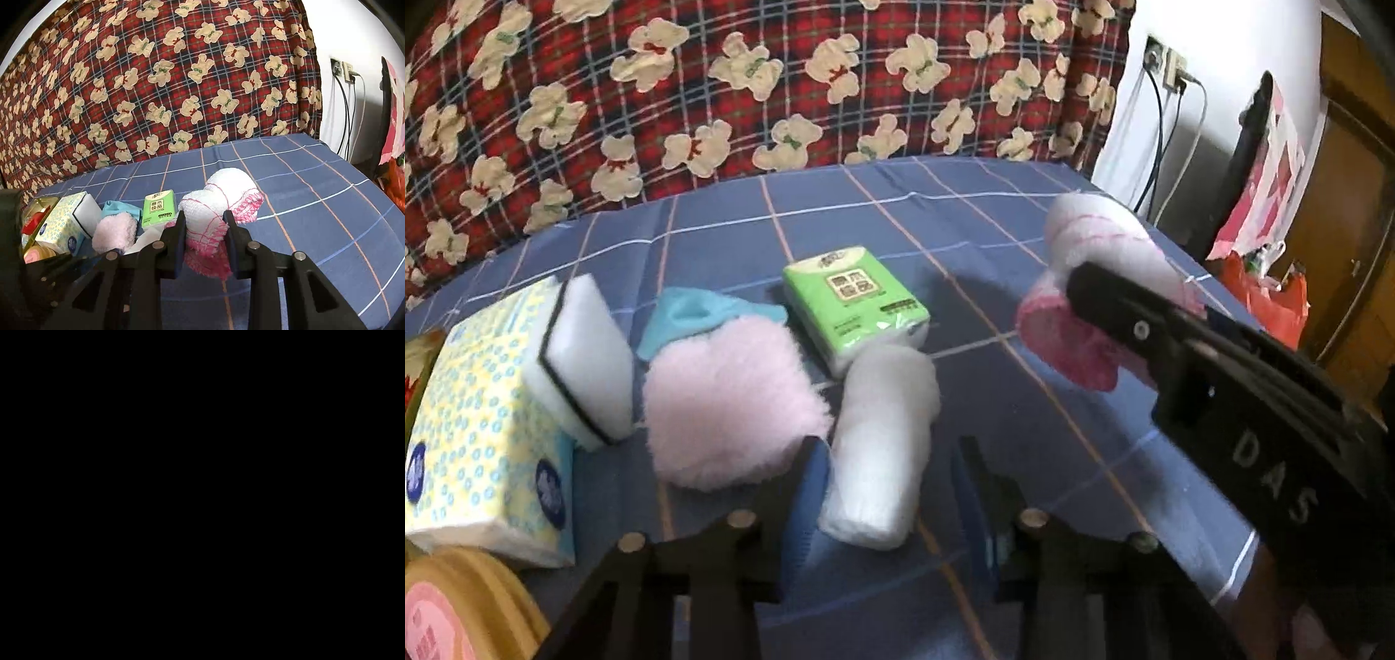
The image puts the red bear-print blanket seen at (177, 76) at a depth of 34.4 cm.
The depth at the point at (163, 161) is 41.5 cm.
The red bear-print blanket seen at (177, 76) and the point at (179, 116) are 11.4 cm apart.
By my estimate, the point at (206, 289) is 12.7 cm from the camera.
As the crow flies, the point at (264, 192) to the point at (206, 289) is 17.4 cm.
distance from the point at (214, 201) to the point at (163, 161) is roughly 33.4 cm
